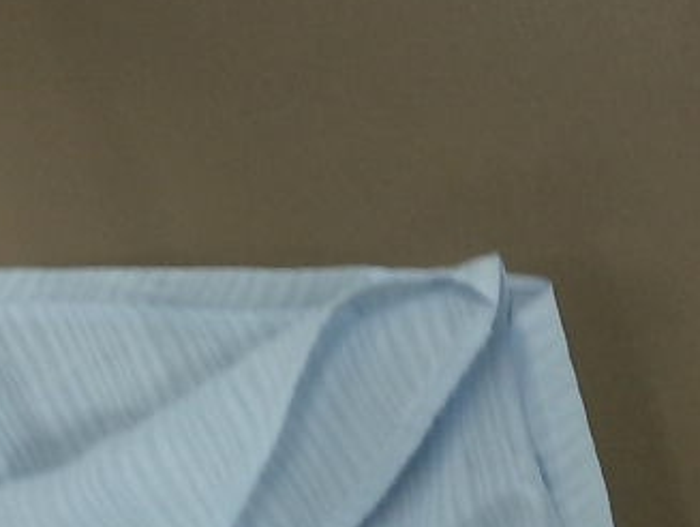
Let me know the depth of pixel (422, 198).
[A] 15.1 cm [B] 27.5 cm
B

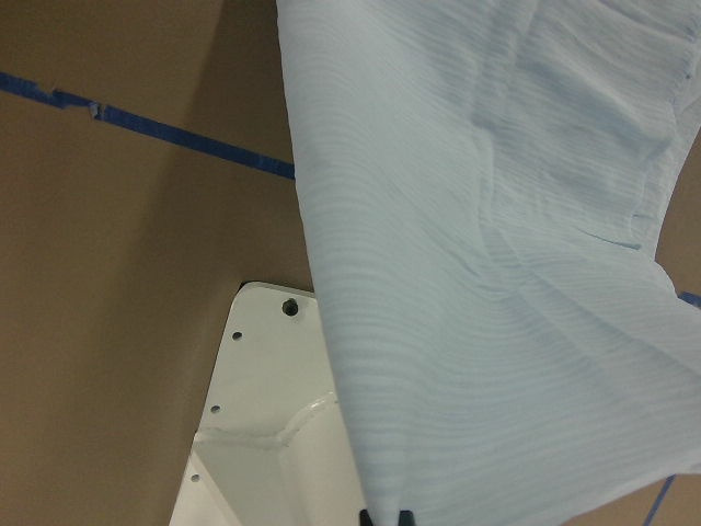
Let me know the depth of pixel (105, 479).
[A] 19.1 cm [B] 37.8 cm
B

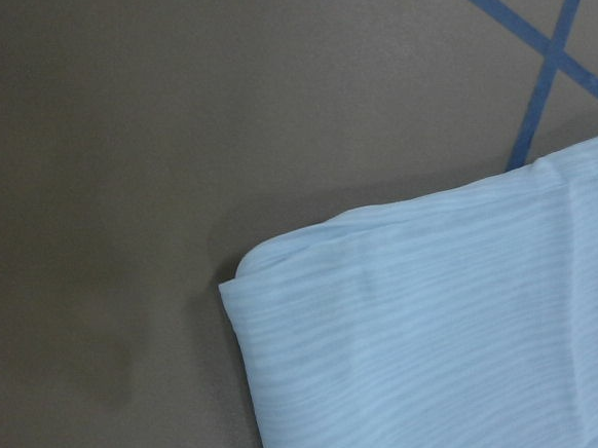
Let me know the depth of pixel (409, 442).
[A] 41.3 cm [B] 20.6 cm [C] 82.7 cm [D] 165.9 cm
B

